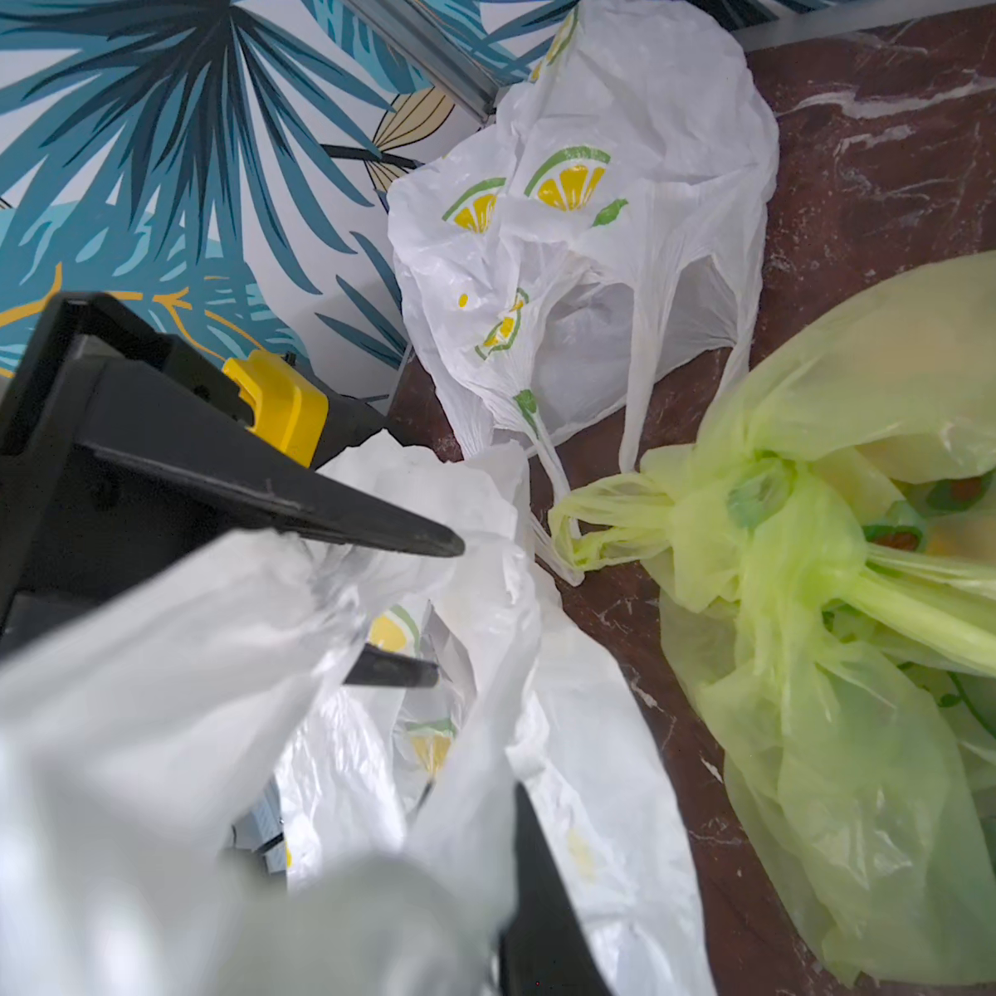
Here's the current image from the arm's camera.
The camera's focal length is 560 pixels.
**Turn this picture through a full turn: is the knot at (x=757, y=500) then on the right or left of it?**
right

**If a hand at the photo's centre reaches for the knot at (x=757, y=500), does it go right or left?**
right

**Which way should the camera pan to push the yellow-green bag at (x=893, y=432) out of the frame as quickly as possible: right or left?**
left

